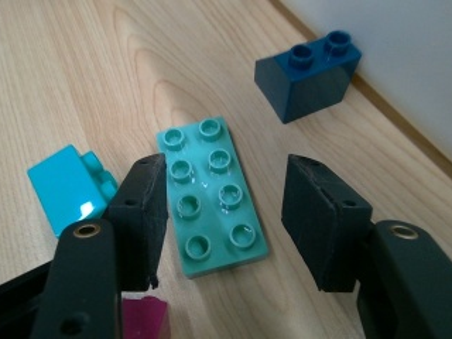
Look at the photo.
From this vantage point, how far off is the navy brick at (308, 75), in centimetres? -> Looks like 12.2 centimetres.
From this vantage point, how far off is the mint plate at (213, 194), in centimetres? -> Looks like 12.1 centimetres.
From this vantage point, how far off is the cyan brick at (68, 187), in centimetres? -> Looks like 10.6 centimetres.
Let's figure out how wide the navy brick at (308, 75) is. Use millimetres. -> Best guess: 43 millimetres.
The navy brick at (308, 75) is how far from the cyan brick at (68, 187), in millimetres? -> Around 100 millimetres, point to point.
